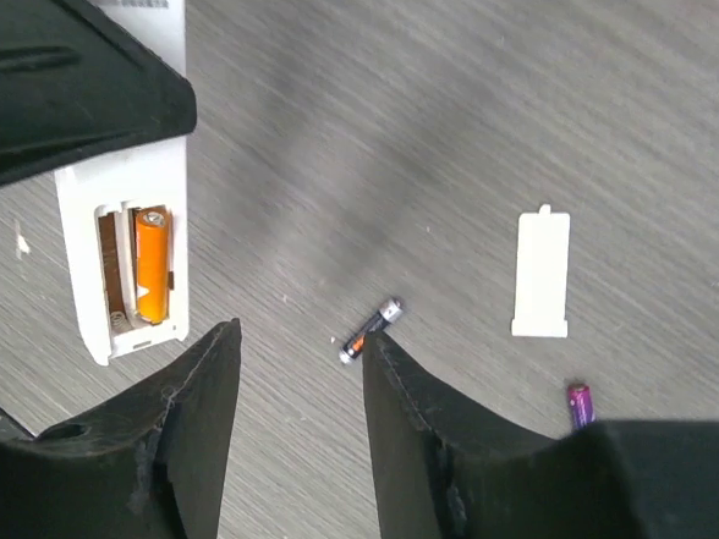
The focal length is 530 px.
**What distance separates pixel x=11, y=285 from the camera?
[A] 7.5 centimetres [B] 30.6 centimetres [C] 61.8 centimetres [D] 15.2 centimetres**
[B]

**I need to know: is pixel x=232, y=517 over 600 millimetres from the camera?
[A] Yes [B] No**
[B]

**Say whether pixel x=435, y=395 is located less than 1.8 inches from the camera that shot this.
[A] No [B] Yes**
[A]

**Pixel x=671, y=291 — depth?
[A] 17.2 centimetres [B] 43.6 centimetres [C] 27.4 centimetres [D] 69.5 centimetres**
[C]

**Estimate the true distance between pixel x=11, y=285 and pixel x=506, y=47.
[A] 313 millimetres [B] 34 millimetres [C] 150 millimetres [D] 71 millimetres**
[A]

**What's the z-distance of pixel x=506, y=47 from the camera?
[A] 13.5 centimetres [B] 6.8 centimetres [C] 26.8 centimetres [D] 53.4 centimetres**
[C]

